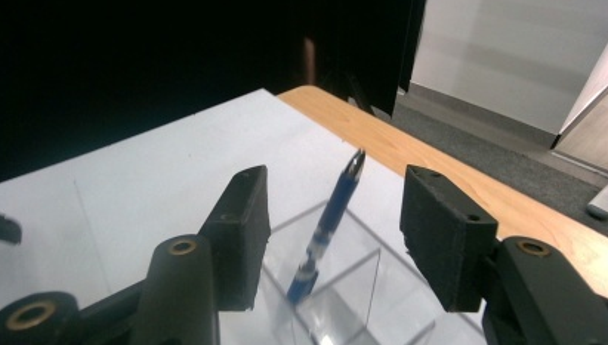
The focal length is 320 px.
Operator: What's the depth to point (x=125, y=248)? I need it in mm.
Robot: 305 mm
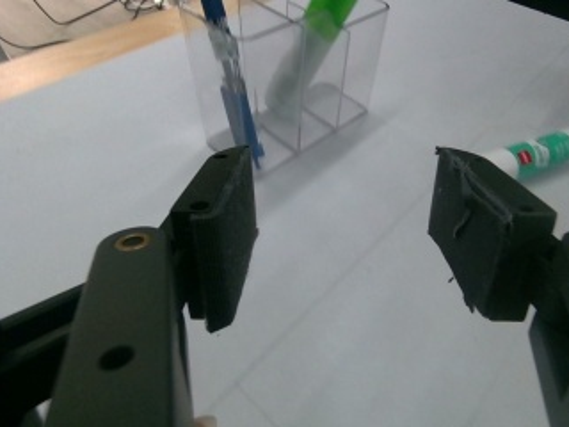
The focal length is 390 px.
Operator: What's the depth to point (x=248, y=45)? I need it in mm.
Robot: 194 mm
